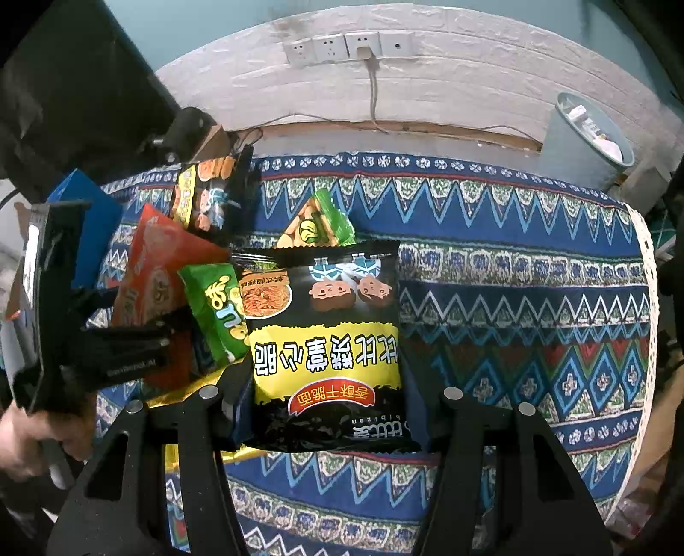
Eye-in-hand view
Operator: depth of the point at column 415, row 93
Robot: Around 56.5 cm
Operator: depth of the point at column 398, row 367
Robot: Around 9.5 cm
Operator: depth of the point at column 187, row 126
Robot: Around 69.6 cm
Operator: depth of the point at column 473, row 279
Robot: Around 16.5 cm
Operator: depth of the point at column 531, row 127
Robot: Around 50.5 cm
